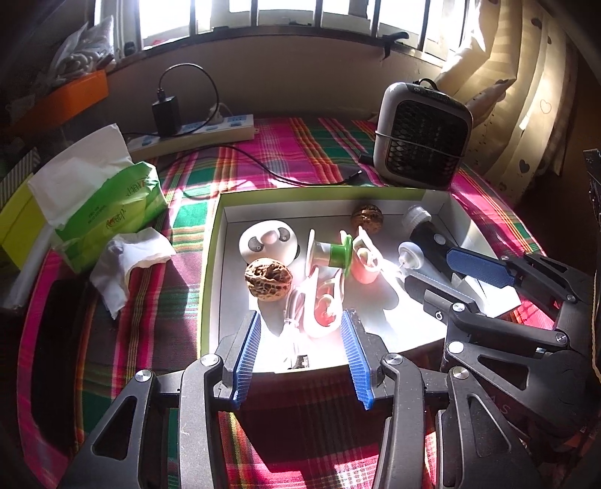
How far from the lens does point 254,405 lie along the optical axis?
117mm

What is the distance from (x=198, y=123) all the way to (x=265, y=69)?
0.20 metres

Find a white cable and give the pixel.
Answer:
[291,324]

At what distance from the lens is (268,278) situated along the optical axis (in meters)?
0.15

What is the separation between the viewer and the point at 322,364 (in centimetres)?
13.4

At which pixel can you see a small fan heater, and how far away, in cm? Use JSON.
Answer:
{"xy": [423, 135], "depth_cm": 21.2}

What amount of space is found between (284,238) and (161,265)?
112 mm

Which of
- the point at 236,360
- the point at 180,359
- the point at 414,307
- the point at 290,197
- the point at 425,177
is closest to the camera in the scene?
the point at 236,360

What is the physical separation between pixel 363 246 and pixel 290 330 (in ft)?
0.29

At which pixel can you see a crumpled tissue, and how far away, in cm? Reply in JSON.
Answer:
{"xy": [128, 260], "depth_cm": 14.7}

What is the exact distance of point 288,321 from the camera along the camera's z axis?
0.15 m

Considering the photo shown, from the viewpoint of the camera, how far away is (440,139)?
8.15 inches

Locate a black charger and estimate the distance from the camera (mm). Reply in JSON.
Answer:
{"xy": [166, 116], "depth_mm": 284}

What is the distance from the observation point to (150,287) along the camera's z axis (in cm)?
16.3

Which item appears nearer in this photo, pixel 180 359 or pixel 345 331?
pixel 345 331

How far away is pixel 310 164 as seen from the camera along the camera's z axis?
0.946 ft

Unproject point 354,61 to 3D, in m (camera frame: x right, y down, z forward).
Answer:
(0.124, -0.443, 0.379)

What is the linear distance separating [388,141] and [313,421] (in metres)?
0.28

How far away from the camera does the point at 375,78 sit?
410 millimetres

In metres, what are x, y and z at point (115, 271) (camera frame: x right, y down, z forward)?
(-0.160, 0.014, 0.154)

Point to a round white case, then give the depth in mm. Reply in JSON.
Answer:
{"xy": [269, 245], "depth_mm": 168}

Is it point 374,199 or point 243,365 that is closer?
point 243,365

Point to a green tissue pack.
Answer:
(101, 203)
